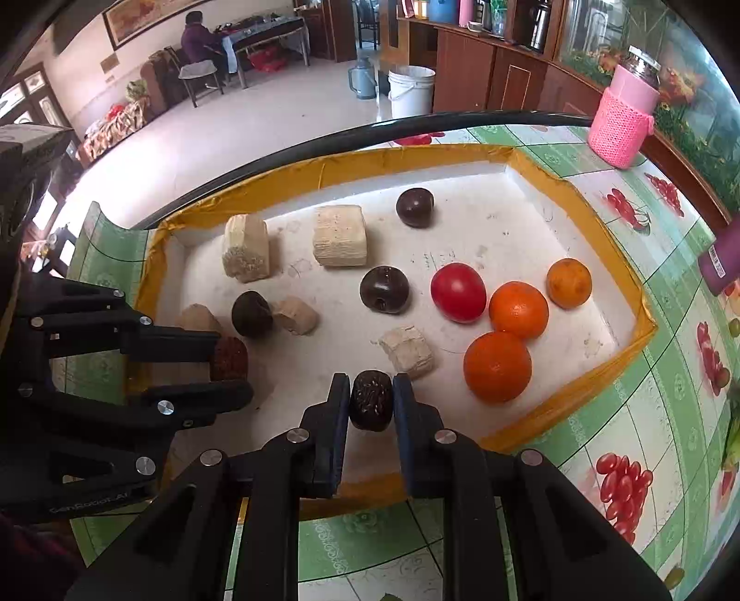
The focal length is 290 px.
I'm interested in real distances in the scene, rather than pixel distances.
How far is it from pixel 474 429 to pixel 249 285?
0.16 m

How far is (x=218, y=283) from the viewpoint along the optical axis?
6.95 inches

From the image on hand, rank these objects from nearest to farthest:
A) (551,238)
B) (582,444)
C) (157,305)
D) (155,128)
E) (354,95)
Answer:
(582,444) → (157,305) → (551,238) → (354,95) → (155,128)

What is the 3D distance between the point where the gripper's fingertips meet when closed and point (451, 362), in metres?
0.05

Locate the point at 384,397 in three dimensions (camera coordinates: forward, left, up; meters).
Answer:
(0.115, -0.007, -0.037)

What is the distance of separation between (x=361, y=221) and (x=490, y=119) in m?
0.25

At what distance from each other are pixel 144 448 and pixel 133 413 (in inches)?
0.55

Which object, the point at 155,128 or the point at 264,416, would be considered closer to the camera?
the point at 264,416

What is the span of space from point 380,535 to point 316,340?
0.368ft

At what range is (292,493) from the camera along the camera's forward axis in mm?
57

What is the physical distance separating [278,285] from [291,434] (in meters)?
0.12

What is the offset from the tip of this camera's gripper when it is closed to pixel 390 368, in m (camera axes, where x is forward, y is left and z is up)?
(0.018, -0.011, 0.005)

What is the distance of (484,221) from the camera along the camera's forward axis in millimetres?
189

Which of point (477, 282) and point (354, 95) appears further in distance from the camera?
point (354, 95)

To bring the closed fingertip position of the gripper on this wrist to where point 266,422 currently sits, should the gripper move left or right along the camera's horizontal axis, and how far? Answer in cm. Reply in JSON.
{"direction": "left", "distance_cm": 5.5}

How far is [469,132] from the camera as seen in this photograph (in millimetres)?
248

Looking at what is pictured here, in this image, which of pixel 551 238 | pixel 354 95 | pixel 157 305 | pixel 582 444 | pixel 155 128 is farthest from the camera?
pixel 155 128

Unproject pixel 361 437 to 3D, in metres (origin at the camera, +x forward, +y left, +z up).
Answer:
(0.131, 0.003, -0.064)

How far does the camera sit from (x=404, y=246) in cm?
18.2

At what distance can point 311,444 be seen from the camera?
76 millimetres

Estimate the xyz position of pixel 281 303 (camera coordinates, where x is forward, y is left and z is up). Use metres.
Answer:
(0.151, 0.047, 0.003)

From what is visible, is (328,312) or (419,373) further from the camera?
(328,312)

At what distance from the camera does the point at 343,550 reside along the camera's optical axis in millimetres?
105

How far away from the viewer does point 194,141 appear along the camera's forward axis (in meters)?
1.79

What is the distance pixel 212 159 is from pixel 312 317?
2.08m

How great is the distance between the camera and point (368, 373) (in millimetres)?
123

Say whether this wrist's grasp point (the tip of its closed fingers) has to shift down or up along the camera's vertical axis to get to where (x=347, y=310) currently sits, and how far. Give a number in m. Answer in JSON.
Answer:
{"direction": "up", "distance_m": 0.035}
